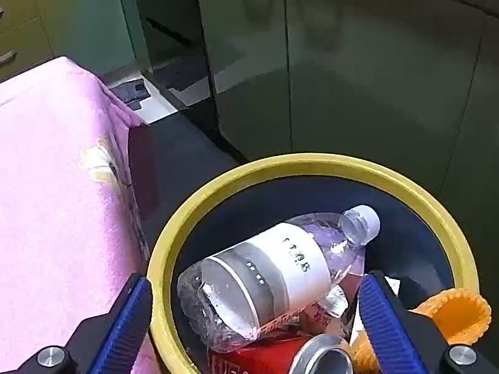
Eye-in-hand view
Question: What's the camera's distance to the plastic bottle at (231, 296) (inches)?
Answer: 8.9 in

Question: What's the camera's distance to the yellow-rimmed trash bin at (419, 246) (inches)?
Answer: 11.3 in

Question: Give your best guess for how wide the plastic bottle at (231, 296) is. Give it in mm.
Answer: 58 mm

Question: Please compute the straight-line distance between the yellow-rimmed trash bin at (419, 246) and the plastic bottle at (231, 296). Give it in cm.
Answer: 16.3 cm

